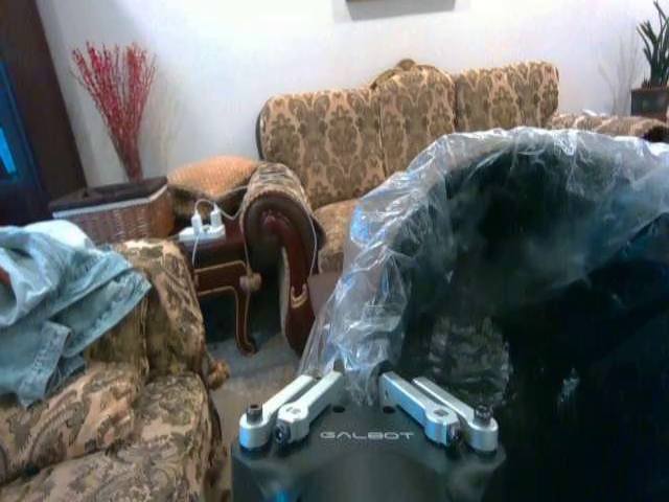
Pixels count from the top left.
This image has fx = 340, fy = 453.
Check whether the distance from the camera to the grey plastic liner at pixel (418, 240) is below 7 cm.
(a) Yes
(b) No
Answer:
b
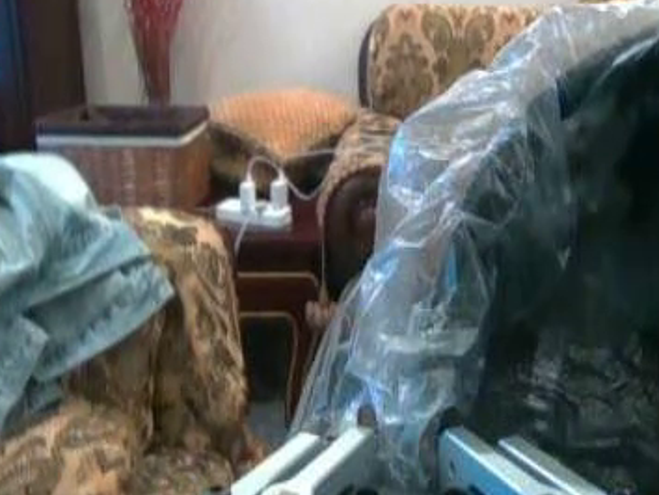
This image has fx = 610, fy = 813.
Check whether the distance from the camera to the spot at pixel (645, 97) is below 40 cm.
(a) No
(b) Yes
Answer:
b
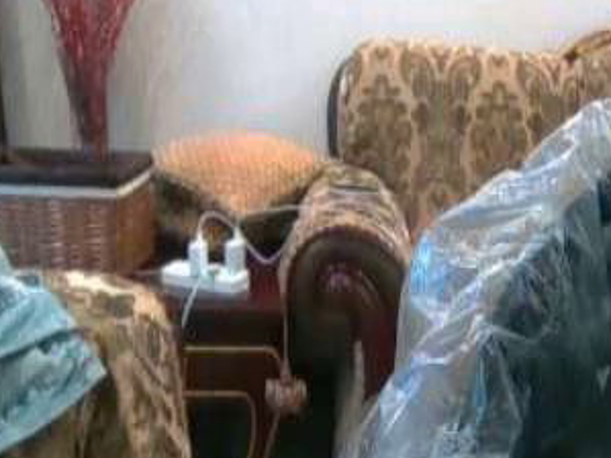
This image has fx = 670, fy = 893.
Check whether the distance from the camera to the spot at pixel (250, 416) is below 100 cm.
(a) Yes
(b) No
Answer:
b
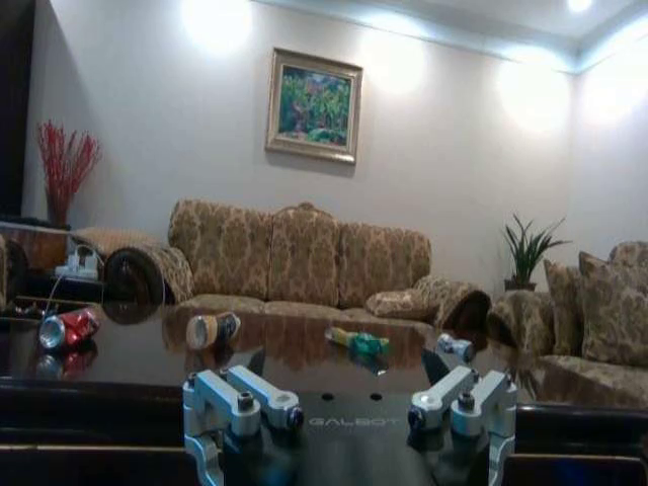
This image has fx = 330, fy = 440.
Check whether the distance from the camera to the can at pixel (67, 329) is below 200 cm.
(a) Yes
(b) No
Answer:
a
